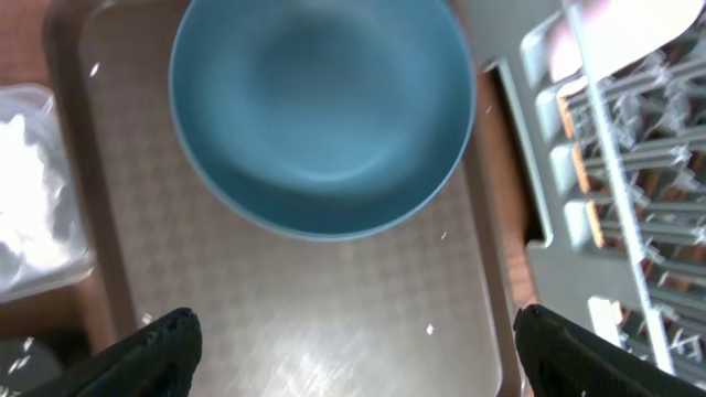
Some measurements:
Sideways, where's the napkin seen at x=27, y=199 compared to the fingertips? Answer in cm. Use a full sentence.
The left/right gap between the gripper fingers and the napkin measures 20.9 cm left.

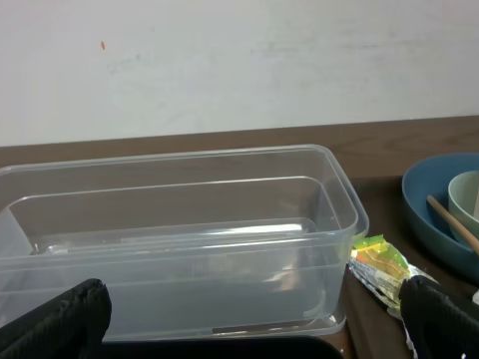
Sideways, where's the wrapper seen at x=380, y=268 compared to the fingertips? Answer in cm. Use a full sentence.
The left/right gap between the gripper fingers and the wrapper seen at x=380, y=268 measures 12.0 cm right.

